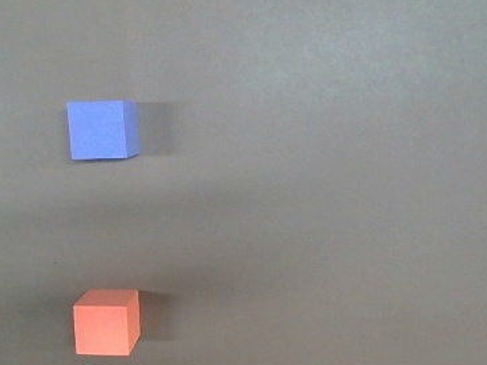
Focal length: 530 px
Input: The orange block at pixel 106,322 would end up on which side, left or right, if the picture were turned through 180°?
Output: Right.
Input: Suppose the image is mirrored top-to-bottom; is the orange block at pixel 106,322 then positioned higher in it than the purple block at pixel 102,127?
Output: Yes.
